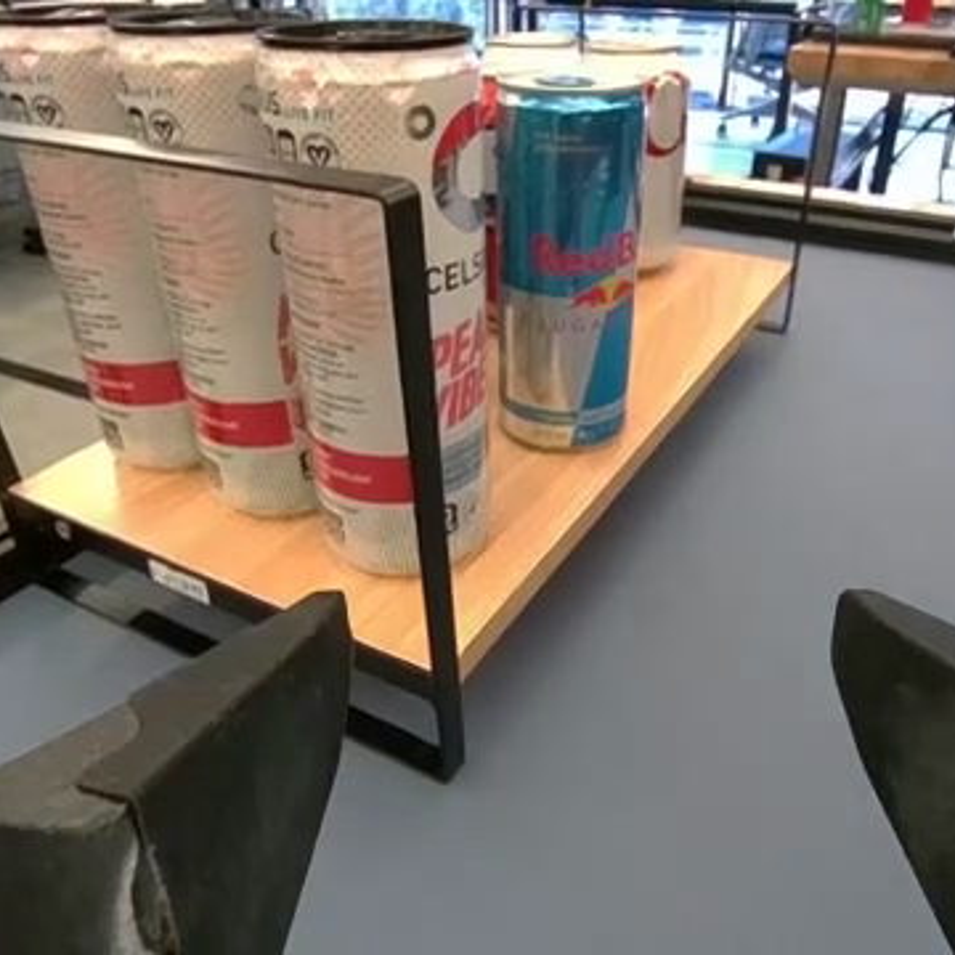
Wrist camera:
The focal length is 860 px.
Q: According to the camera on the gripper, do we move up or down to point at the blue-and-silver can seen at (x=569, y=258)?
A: up
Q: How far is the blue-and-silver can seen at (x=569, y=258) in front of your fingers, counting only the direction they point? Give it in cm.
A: around 21.7 centimeters
